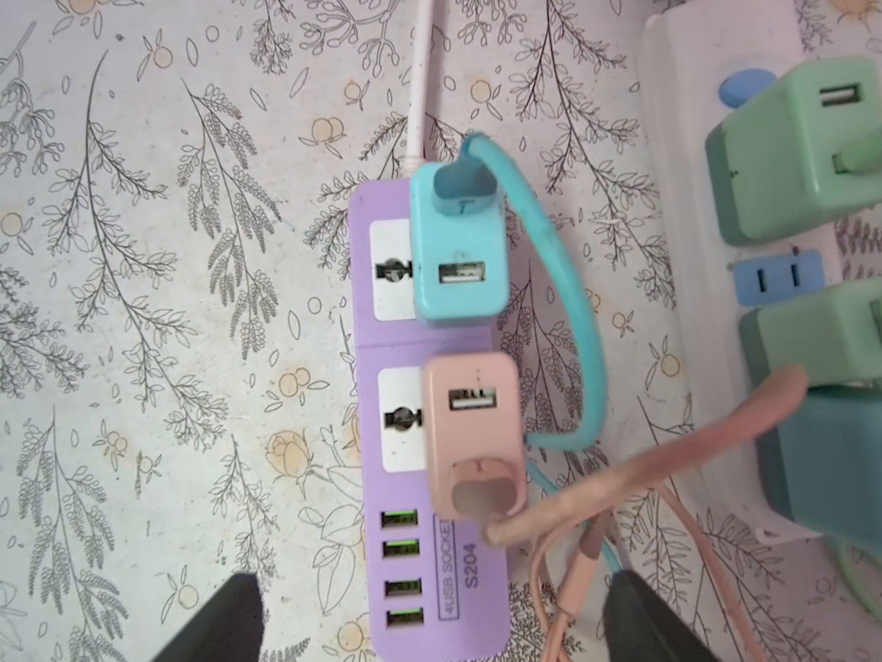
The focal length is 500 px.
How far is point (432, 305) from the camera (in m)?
0.13
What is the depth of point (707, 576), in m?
0.21
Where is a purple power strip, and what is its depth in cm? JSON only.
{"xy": [458, 629], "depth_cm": 17.1}
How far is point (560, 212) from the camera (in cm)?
21.1
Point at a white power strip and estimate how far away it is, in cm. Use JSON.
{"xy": [723, 34], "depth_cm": 18.6}
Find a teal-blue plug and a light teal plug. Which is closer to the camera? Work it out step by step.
Teal-blue plug: pixel (458, 202), depth ≈ 12.7 cm
Light teal plug: pixel (782, 191), depth ≈ 14.8 cm
Depths: 12.7 < 14.8
Closer to the camera: teal-blue plug
